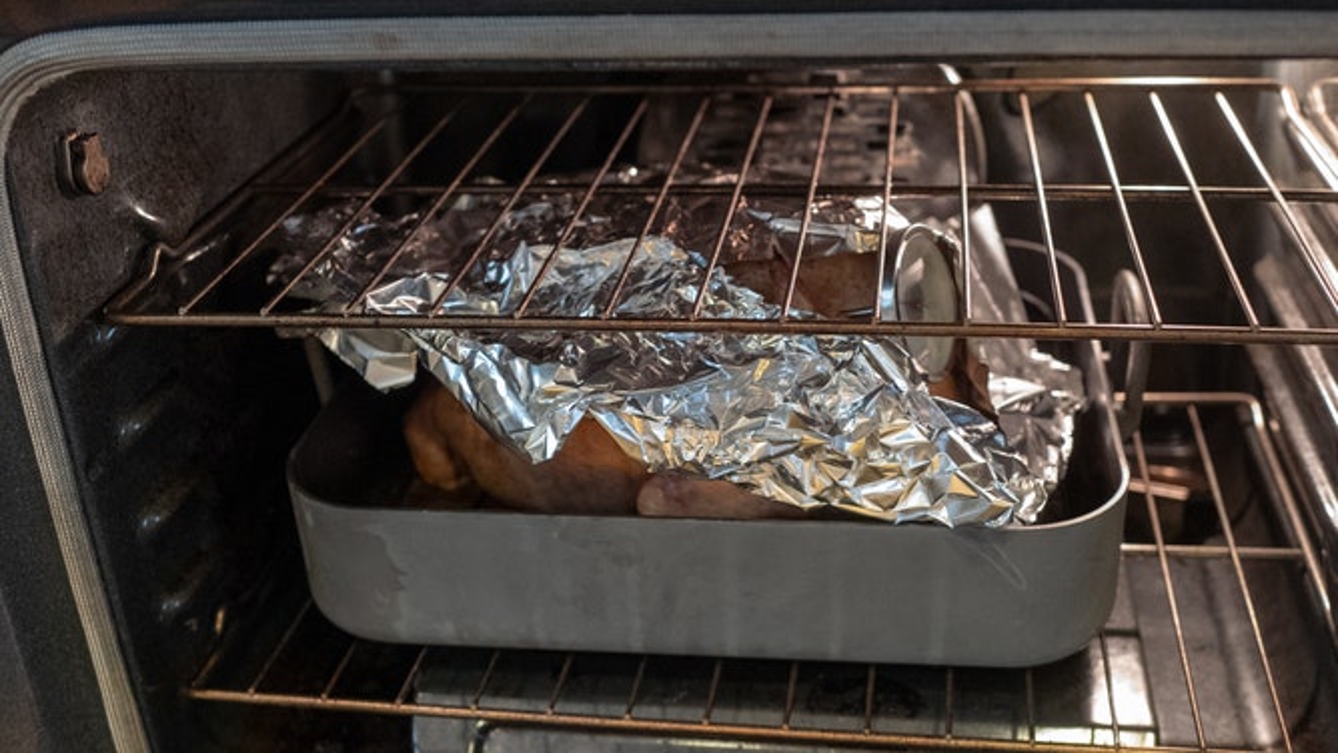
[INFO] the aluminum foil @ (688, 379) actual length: 388 mm.
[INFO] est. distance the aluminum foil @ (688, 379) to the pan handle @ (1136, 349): 256 mm.
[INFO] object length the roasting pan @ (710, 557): 402 mm.
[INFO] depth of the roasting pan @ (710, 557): 1065 mm.
